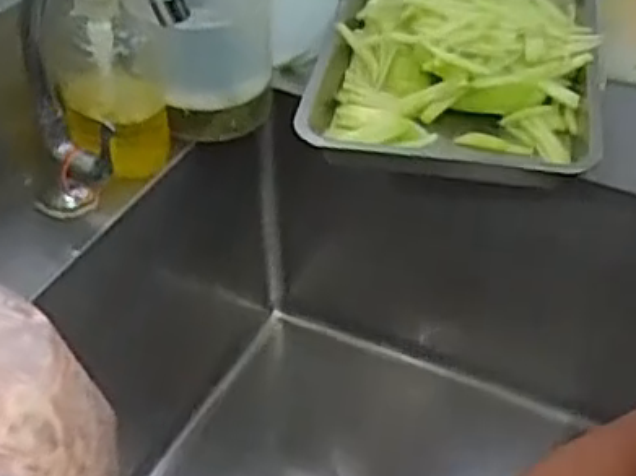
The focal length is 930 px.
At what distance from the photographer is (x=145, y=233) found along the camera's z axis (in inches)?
46.87

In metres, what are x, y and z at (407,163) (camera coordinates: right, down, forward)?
(0.084, -0.070, 0.870)

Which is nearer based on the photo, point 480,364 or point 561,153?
point 561,153

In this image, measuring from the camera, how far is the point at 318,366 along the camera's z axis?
1.167 m

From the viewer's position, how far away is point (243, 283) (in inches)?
49.45

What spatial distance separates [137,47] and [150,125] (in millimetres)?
76

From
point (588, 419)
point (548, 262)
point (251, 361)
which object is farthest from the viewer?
point (251, 361)

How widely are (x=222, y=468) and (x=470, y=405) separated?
313 mm

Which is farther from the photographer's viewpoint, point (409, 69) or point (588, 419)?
point (588, 419)

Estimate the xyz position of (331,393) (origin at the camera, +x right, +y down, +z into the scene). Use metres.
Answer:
(0.017, 0.193, 1.165)

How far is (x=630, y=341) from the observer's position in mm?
965

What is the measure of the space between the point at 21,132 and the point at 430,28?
15.76 inches

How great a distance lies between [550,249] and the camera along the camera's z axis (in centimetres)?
89.9

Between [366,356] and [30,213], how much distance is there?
1.512 ft

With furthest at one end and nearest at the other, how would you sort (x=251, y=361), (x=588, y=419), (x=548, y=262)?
(x=251, y=361) → (x=588, y=419) → (x=548, y=262)

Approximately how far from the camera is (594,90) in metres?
0.968

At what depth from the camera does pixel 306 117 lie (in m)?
0.916

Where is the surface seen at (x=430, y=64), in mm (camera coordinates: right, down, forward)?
(113, -176, 934)

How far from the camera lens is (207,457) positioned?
1168mm

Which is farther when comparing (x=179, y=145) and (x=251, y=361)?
(x=251, y=361)

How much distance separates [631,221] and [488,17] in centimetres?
25.7

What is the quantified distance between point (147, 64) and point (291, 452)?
51.7 cm

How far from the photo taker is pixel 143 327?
1290 mm
